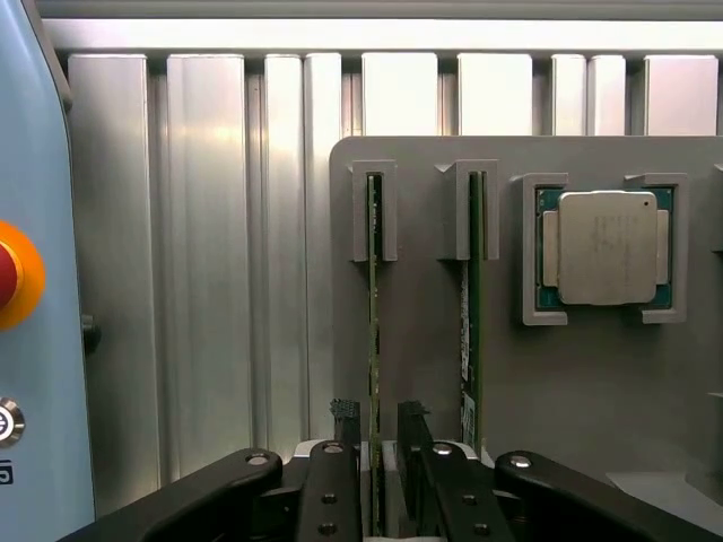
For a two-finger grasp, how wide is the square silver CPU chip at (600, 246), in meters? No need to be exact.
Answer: 0.04 m
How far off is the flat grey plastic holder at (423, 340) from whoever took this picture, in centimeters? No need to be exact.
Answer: 18 cm
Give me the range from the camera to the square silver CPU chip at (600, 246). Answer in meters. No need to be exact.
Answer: 0.17 m
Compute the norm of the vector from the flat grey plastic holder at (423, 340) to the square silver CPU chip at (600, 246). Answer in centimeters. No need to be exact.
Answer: 8 cm
